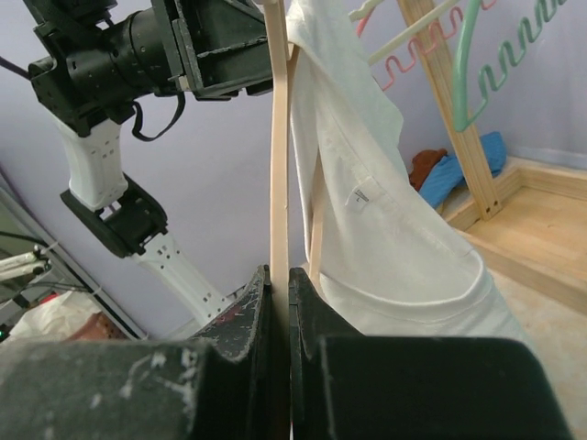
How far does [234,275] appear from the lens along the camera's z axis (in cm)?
93.8

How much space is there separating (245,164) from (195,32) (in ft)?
2.016

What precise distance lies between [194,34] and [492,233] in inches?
26.08

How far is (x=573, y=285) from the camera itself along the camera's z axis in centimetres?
48.6

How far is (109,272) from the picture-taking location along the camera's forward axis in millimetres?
829

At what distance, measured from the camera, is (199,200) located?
2.768ft

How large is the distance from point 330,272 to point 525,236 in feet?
1.842

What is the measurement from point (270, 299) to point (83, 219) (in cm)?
49.8

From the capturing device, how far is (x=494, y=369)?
0.110 ft

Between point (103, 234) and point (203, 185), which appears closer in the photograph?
point (103, 234)

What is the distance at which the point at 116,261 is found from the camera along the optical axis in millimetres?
825

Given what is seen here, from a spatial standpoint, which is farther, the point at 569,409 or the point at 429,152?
the point at 429,152

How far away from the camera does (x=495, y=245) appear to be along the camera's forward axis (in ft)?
1.990

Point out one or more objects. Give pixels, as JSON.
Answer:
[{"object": "hanger", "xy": [280, 137]}]

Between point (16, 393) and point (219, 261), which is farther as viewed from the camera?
point (219, 261)

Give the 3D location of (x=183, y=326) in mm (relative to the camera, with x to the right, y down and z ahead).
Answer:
(-284, 269, 929)

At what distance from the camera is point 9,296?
738 millimetres

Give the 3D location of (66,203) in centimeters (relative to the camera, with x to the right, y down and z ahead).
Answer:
(-32.7, -2.8, 51.3)
